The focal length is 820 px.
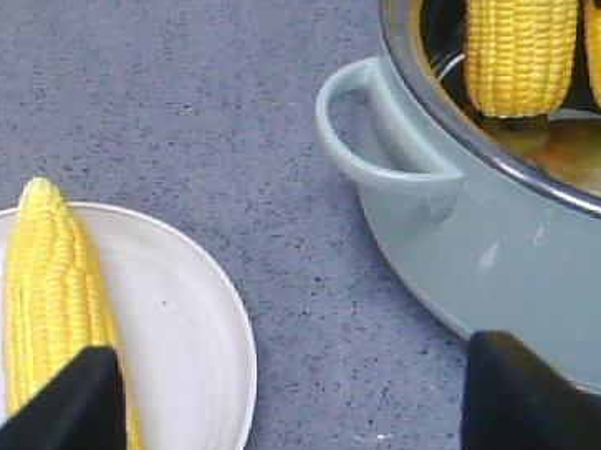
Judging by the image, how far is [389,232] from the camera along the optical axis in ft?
1.223

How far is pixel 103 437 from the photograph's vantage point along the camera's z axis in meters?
0.105

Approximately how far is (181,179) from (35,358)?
155 mm

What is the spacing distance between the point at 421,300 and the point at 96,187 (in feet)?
0.643

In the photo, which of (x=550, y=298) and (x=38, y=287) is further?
(x=38, y=287)

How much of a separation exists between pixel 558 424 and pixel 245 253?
346 mm

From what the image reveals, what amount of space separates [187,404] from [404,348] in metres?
0.107

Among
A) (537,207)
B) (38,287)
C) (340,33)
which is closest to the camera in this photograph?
(537,207)

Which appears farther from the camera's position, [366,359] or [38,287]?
[366,359]

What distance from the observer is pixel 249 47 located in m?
0.527

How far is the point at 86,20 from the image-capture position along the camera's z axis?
0.544 m

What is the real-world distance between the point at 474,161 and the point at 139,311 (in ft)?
0.614

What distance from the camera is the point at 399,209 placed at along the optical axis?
0.355 metres

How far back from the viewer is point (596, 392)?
0.347 metres

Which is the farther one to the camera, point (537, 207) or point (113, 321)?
point (113, 321)

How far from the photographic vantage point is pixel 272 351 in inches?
15.74

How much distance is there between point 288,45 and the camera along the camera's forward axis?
20.76 inches

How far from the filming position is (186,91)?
1.653ft

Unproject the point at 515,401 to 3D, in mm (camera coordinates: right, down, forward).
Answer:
(25, 21, 98)

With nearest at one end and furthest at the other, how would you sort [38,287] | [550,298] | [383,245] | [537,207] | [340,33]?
[537,207]
[550,298]
[38,287]
[383,245]
[340,33]

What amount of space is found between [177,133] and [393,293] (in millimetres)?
164

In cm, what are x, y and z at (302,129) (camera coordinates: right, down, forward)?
(0.1, -5.7, 48.3)

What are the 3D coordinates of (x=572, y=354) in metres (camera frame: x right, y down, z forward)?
(0.107, 0.051, 0.329)
